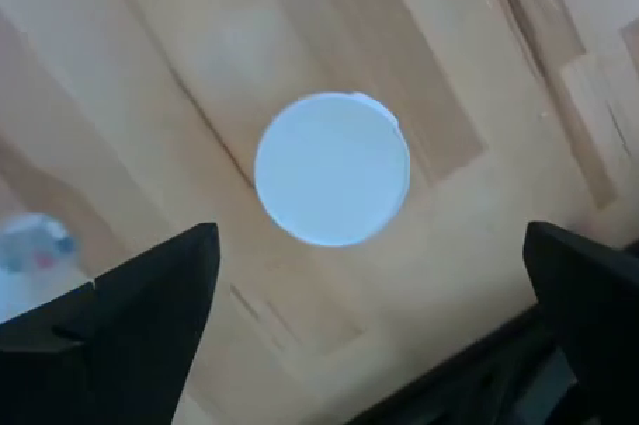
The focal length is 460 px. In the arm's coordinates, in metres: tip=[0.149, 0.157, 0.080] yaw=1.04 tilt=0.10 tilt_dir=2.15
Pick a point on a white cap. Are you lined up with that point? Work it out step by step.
White cap: at (332, 157)
Where the gripper would land: (369, 204)
Offset right in the image: about -0.011 m
Offset up in the image: about 0.015 m
Image right, in the arm's axes = (cos(yaw), sin(yaw)) = (cos(1.04), sin(1.04)) = (0.506, 0.862)
Image up, in the arm's axes = (-sin(yaw), cos(yaw)) = (-0.862, 0.506)
Move = offset right * image right + offset up * image up = -0.011 * (0.506, 0.862) + 0.015 * (-0.862, 0.506) = (-0.018, -0.002) m
New position = tip + move = (0.149, 0.157) + (-0.018, -0.002) = (0.131, 0.155) m
Length of the move = sqrt((-0.018)^2 + (-0.002)^2) = 0.018 m
Lined up (within 0.02 m)? 0.018 < 0.02, so yes
